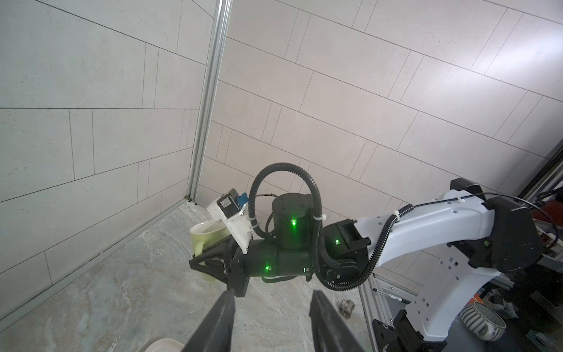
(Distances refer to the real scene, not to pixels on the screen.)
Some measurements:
Q1. Based on this photo, what's the distance between the spot at 256,171 and the spot at 171,10?
A1. Between the spot at 256,171 and the spot at 171,10, the distance is 0.466 m.

Q2. Based on this photo, what's the distance between the spot at 475,109 and the spot at 238,224?
A2. Between the spot at 475,109 and the spot at 238,224, the distance is 0.709 m.

Q3. Based on this photo, what's the distance between the spot at 158,253 and the spot at 172,331?
A3. Between the spot at 158,253 and the spot at 172,331, the distance is 0.206 m.

Q4. When you look at this photo, can you tell me which of the two, the spot at 313,268 or the spot at 475,109, is positioned farther away from the camera that took it?
A4. Between the spot at 475,109 and the spot at 313,268, the one that lies farther from the camera is the spot at 475,109.

Q5. Along the viewing direction, how far away is the spot at 256,171?
A5. The spot at 256,171 sits 0.738 m from the camera.

Q6. Compute the depth of the spot at 238,224 in camera coordinates.
A6. The distance between the camera and the spot at 238,224 comes out to 0.312 m.

Q7. The spot at 172,331 and the spot at 158,253: how much farther off is the second one?
A7. Behind the spot at 172,331, at a greater camera distance, sits the spot at 158,253, by 0.141 m.

Q8. what depth is the spot at 171,10 at
A8. The camera sees the spot at 171,10 at a depth of 0.440 m.

